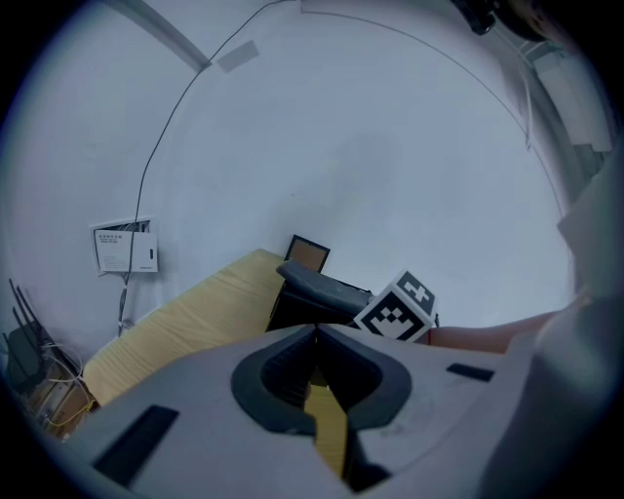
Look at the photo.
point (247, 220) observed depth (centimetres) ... 55.2
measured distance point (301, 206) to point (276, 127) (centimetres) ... 32.9
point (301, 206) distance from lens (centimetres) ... 52.7
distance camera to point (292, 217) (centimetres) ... 54.0
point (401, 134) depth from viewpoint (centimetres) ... 42.5
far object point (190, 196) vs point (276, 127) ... point (190, 196)
